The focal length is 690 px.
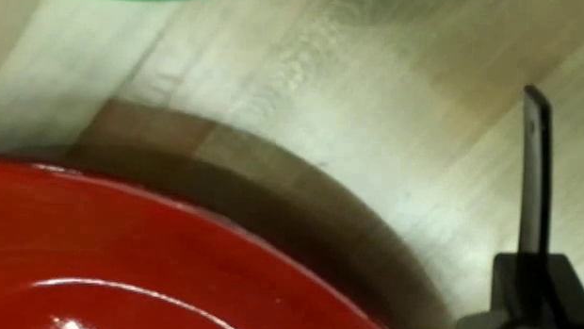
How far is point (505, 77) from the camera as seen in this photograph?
0.580 ft

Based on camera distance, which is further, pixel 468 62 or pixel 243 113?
pixel 243 113

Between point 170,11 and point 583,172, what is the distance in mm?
118

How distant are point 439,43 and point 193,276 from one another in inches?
3.99

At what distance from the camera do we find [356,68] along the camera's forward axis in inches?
7.32

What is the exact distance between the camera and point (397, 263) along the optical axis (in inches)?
8.12

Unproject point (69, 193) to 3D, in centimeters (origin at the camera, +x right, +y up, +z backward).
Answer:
(-5.9, -0.8, -20.1)

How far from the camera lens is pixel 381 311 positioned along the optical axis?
21.4 cm

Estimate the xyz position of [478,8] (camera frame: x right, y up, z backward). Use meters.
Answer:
(0.047, 0.039, -0.172)

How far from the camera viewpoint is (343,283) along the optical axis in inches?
8.42

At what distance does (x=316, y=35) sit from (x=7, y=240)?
112mm

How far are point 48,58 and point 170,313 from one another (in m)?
0.084

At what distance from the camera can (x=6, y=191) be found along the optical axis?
0.667 ft

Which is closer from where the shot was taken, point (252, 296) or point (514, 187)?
point (514, 187)

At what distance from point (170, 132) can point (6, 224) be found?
2.14 inches

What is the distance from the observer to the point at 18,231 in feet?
0.711

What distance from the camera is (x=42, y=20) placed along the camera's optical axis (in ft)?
0.664

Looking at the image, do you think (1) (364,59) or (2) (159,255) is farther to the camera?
(2) (159,255)

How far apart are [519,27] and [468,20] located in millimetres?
13

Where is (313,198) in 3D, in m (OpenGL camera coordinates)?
(0.006, -0.010, -0.204)

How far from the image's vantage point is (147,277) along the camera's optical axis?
22.2cm
